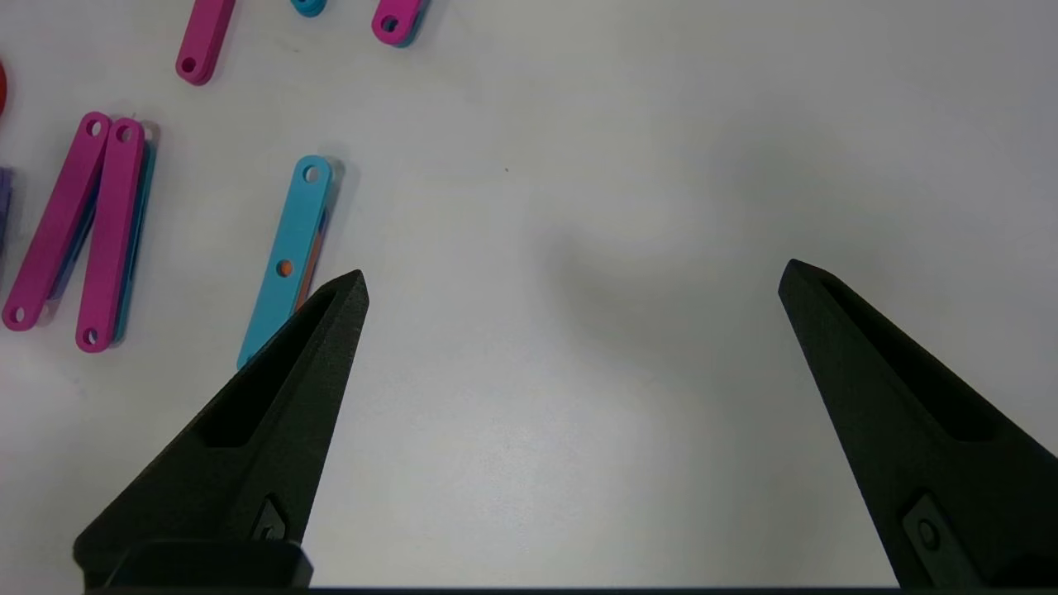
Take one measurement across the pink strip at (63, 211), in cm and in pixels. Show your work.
Actual span ≈ 12.8 cm
Opposite edges: (15, 330), (103, 115)
Span in the image = √((103 - 15)² + (330 - 115)²) = 232 px
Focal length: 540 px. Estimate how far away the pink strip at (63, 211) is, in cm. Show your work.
Distance from the camera = focal length × actual span / span in the image = 540 × 12.8 / 232 = 29.8 cm
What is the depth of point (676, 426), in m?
0.248
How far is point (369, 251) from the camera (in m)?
0.278
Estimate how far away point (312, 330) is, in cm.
10.0
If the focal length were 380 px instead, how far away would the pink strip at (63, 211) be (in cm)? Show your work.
Distance from the camera = focal length × actual span / span in the image = 380 × 12.8 / 232 = 21.0 cm
